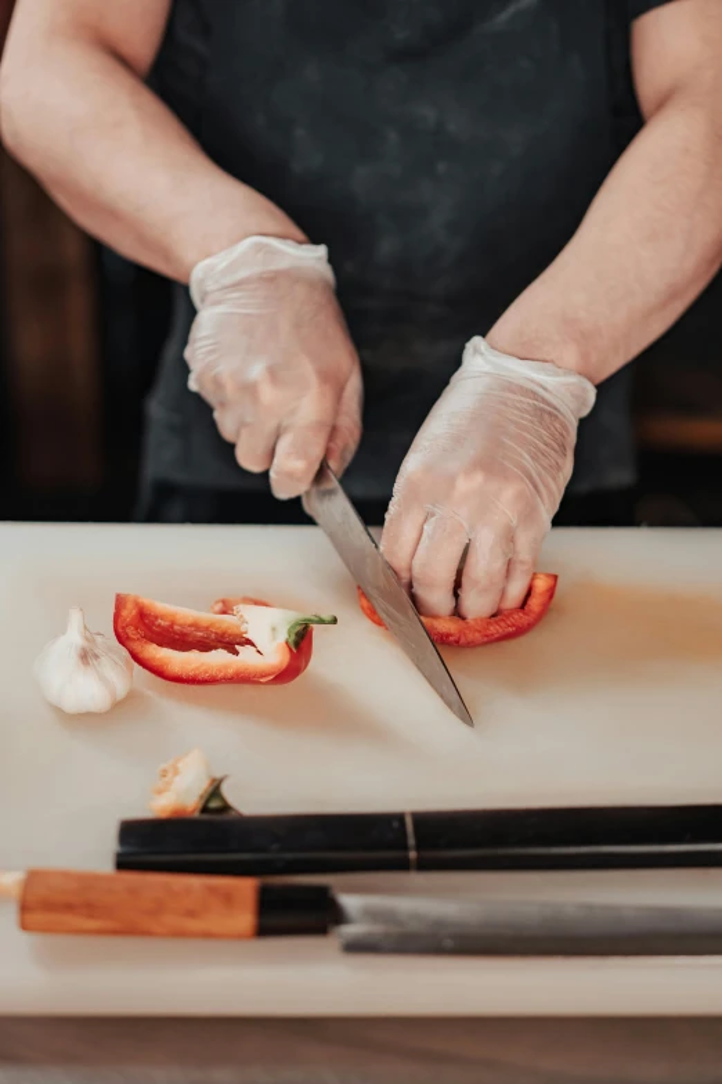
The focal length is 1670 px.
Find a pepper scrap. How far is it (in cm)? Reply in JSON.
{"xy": [216, 640], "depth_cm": 87.4}
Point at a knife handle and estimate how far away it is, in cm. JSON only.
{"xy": [169, 906], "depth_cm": 70.2}
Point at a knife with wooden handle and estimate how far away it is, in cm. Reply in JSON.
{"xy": [381, 584], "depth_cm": 88.7}
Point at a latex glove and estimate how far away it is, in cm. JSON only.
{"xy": [484, 483], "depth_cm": 88.9}
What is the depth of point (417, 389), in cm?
109.5
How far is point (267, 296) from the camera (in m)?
0.966
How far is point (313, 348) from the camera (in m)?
0.955
